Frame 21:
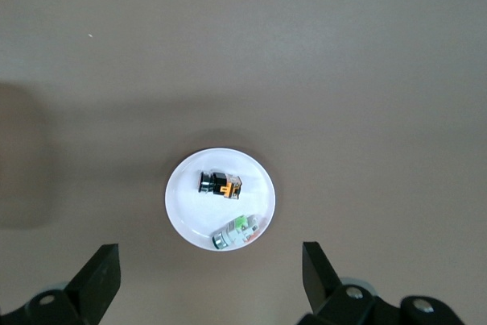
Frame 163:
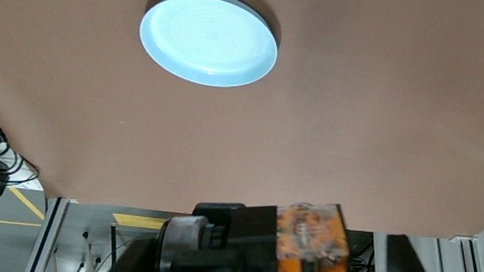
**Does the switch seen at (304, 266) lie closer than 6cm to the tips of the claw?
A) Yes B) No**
A

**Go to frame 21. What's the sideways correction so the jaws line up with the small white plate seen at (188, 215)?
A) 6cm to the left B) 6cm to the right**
A

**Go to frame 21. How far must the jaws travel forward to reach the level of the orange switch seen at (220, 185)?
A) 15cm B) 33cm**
B

